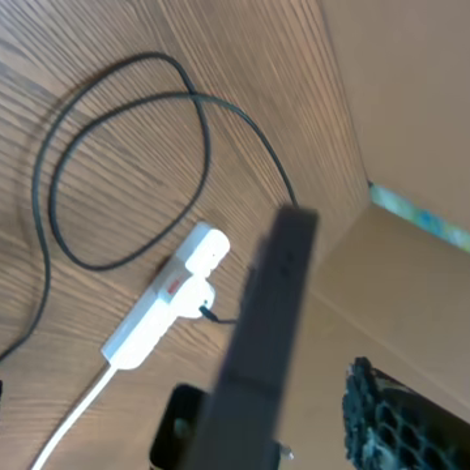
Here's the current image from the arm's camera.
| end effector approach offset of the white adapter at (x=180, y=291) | 325 mm |
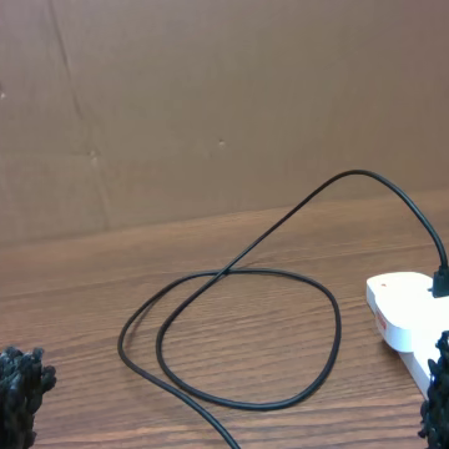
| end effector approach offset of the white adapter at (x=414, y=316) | 171 mm |
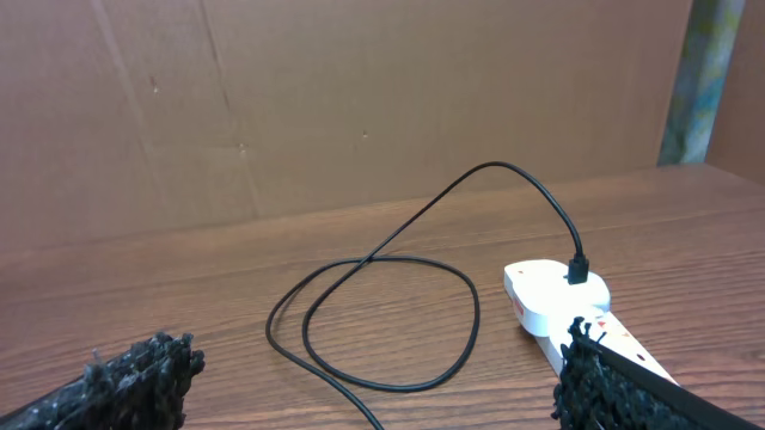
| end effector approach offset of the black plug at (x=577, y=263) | 184 mm |
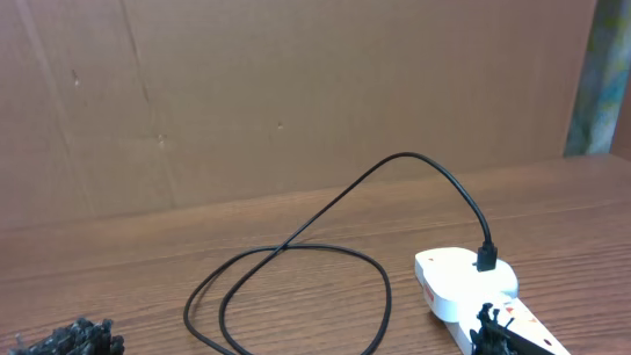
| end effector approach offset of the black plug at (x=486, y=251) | 184 mm |
